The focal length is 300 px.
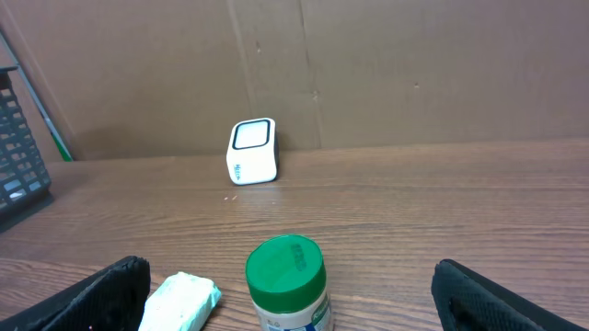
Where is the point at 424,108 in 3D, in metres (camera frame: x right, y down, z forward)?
(0.246, -0.104, 0.552)

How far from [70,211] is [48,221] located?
3.7 centimetres

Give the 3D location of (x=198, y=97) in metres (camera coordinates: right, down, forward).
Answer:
(-0.218, -0.156, 0.693)

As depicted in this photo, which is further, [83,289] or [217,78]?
[217,78]

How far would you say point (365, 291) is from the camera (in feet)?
0.990

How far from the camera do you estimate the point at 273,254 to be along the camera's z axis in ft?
0.839

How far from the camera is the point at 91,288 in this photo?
0.070 metres

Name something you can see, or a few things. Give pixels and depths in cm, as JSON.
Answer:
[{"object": "jar", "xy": [287, 275], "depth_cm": 23.2}]

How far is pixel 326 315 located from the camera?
0.814 ft

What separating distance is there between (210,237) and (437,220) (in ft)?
1.017

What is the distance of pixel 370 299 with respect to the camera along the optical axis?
0.961ft

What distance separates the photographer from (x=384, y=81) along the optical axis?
0.553 metres

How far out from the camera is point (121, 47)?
69.9 cm

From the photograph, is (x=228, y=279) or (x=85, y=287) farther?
(x=228, y=279)

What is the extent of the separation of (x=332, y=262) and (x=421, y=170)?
24.5 cm

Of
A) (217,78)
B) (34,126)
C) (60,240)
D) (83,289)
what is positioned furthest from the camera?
(34,126)

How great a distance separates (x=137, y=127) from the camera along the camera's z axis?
2.617 ft

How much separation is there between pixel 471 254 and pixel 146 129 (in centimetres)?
77.1
